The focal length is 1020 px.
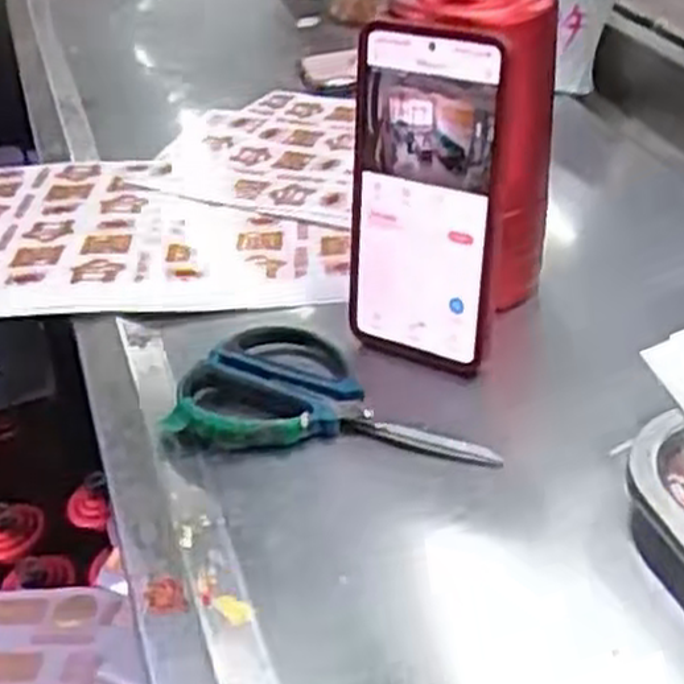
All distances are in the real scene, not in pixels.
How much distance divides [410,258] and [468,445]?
0.336ft

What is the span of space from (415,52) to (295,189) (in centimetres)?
24.4

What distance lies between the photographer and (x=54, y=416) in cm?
125.4

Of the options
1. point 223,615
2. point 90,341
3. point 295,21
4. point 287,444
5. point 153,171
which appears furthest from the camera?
point 295,21

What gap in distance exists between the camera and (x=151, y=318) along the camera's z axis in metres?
0.598

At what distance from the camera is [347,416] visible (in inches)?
19.52

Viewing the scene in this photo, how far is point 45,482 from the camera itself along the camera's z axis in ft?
4.187

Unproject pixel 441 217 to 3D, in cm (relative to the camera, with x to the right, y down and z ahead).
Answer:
(4.9, -6.1, 49.9)

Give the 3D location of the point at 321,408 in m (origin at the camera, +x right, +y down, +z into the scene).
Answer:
(-0.010, 0.032, 0.493)

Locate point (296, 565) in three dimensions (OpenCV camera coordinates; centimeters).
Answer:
(-1.9, 9.5, 43.5)

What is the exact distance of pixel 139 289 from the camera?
0.612 meters

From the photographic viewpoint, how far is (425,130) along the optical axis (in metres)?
0.497

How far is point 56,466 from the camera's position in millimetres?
1272

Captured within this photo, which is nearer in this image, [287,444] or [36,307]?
[287,444]

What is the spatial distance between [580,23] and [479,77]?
428 millimetres

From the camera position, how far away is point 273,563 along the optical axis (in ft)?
1.435

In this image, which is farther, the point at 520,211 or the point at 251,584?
the point at 520,211

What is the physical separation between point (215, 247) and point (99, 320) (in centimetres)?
9.6

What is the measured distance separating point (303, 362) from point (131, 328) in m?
0.116

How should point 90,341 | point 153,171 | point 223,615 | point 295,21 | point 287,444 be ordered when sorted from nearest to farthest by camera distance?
1. point 223,615
2. point 287,444
3. point 90,341
4. point 153,171
5. point 295,21

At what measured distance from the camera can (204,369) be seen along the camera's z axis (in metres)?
0.527

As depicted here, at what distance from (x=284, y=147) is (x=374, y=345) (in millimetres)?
288

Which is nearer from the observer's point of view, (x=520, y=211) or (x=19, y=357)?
(x=520, y=211)
